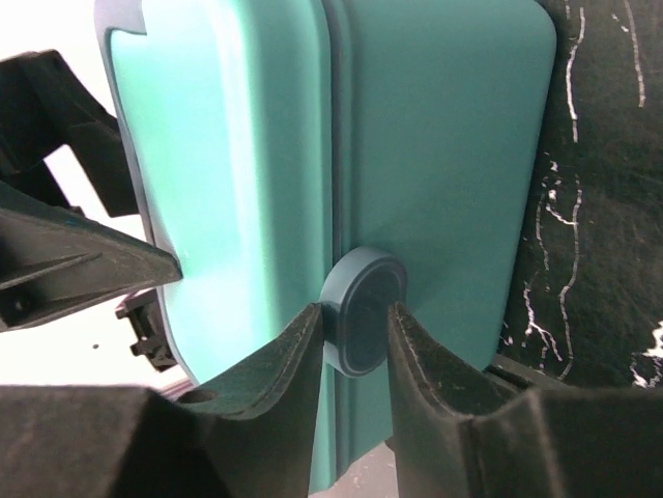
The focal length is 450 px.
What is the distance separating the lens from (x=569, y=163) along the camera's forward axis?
20.1 centimetres

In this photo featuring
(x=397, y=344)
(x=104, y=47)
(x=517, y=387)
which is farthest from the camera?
(x=517, y=387)

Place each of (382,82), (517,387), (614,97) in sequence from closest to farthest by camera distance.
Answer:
(382,82), (614,97), (517,387)

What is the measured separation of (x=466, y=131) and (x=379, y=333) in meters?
0.08

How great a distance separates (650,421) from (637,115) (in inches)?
7.33

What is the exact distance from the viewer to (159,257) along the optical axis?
21.4 cm

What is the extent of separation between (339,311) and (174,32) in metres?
0.10

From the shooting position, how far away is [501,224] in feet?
0.67

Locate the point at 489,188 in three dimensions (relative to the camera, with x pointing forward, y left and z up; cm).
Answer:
(18.7, -6.7, 2.6)

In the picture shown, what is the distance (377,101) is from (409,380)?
0.08m

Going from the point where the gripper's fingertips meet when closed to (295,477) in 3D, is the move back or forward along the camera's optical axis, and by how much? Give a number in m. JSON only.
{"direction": "back", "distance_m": 0.061}

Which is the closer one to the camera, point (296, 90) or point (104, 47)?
point (296, 90)

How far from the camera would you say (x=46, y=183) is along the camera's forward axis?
0.26 m

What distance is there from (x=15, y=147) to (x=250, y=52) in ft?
0.62

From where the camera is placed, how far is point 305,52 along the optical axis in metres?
0.12

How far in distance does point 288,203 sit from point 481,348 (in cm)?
16.2

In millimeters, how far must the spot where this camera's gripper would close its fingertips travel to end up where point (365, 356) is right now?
16

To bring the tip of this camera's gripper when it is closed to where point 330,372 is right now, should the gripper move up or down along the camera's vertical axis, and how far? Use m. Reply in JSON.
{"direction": "down", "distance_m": 0.024}

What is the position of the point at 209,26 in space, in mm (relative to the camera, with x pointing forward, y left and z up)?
(113, 30, 55)

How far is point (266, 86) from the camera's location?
0.11m

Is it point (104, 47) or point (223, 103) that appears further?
point (104, 47)

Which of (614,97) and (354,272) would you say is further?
(614,97)

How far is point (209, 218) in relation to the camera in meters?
0.16

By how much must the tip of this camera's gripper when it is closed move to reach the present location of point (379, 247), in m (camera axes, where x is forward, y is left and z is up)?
(0.005, -0.009, 0.021)

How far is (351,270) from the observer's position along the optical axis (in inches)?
5.60

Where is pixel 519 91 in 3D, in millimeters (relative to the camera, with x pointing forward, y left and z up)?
(176, -76, 63)

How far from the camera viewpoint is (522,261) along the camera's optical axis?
237mm
